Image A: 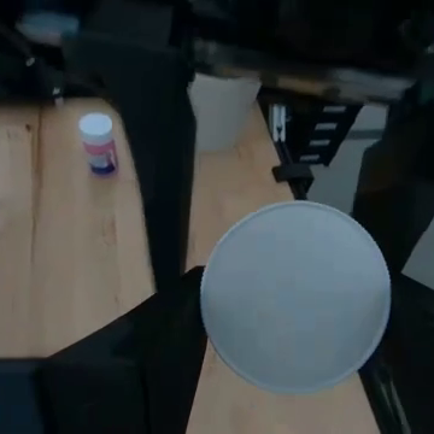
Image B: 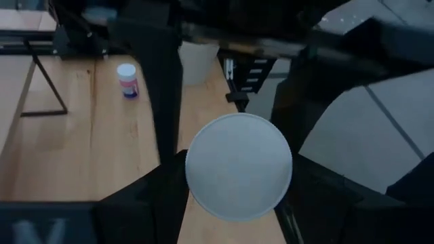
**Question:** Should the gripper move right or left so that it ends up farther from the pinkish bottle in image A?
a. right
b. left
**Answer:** a. right

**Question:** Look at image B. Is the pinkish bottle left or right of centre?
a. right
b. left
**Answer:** b. left

